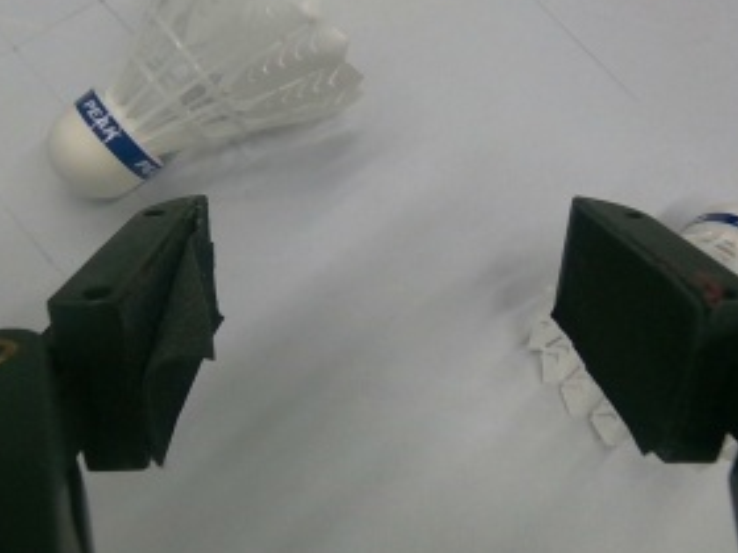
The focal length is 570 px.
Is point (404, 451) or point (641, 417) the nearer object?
point (641, 417)

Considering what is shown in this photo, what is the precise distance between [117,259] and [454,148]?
0.415 ft

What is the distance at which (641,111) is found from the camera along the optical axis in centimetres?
20.1

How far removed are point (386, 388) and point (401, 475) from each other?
0.078 ft

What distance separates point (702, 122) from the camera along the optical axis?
204mm

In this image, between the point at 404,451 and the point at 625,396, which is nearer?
the point at 625,396

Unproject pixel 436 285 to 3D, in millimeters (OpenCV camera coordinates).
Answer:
(20, 3, 172)

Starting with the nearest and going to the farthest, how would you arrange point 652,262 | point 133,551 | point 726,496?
point 652,262 < point 133,551 < point 726,496

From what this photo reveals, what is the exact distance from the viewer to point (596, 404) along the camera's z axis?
0.171 m

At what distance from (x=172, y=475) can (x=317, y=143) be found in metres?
0.104

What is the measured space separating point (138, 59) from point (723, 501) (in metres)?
0.204

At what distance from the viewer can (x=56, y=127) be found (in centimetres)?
14.2

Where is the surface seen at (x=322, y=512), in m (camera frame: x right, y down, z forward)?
(-0.012, 0.062, 0.151)

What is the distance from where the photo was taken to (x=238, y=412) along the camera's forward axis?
154 mm

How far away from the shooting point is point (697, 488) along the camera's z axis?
0.555ft

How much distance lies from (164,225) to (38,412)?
3.9cm

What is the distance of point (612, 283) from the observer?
0.094m

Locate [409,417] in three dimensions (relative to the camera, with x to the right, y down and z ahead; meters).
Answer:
(0.011, 0.040, 0.161)

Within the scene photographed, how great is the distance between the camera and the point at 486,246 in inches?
7.02

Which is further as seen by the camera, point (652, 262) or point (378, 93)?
point (378, 93)

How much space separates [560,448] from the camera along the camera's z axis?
16.6cm

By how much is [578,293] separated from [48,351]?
8.5cm

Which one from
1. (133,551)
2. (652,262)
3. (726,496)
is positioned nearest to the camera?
(652,262)
